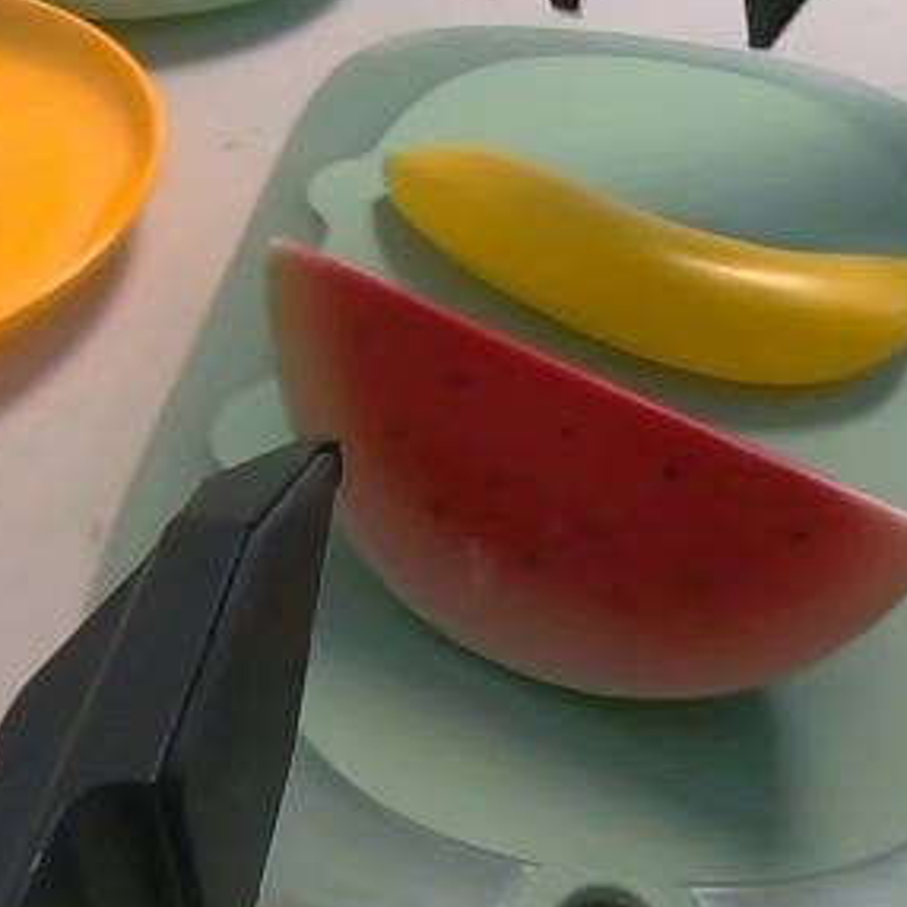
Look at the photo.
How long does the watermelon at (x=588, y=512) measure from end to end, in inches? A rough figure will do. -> 4 in
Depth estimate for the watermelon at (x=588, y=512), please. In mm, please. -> 221 mm
